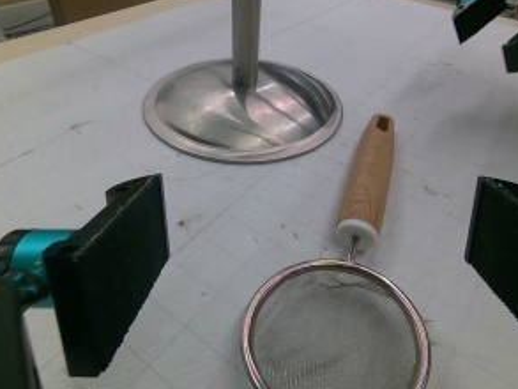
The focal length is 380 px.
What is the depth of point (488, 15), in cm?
27.3
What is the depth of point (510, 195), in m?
0.09
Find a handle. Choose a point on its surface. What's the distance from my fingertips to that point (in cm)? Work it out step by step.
Where the fingertips would meet: pixel (314, 198), depth ≈ 11.2 cm
Handle: pixel (366, 190), depth ≈ 19.7 cm
Ahead = object depth − fingertip depth = 19.7 − 11.2 = 8.5 cm
Right of the fingertips ≈ 3.5 cm
Down from the fingertips ≈ 0.1 cm
Straight-line distance = √(ahead² + right² + down²) = √(8.5² + 3.5² + 0.1²) = 9.2 cm
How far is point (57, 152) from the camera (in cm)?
23.1
